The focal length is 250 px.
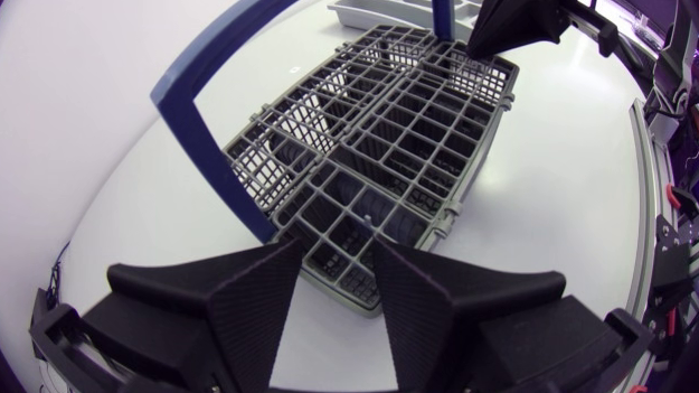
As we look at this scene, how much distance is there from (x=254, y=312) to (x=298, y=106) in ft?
0.489

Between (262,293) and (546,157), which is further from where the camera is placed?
(546,157)

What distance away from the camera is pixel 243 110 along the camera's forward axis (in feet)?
1.248

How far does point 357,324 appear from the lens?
204mm

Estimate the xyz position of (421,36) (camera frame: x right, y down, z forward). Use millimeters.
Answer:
(67, -143, 190)

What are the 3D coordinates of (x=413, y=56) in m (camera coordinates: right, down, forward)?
(0.053, -0.113, 0.181)

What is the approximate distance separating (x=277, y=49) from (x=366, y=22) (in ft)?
0.661

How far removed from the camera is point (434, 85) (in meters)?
0.166

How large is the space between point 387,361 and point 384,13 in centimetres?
59.6

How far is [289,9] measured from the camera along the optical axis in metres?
0.574

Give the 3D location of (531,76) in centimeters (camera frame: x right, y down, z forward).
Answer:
(30.8, -19.2, 30.8)

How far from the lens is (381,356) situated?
185 mm

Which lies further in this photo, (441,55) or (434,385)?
(441,55)

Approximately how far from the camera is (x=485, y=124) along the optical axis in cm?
14.1

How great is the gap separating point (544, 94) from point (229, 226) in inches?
19.12

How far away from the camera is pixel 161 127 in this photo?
0.428 m

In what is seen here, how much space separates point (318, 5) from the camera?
1.945 ft

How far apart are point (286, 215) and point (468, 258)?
0.556ft

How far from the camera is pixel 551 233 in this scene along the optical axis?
200 mm

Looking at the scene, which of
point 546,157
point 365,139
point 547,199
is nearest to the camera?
point 365,139

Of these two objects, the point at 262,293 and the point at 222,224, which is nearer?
the point at 262,293

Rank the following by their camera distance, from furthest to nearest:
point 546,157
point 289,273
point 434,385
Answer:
point 546,157 > point 289,273 > point 434,385

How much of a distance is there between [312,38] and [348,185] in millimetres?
474
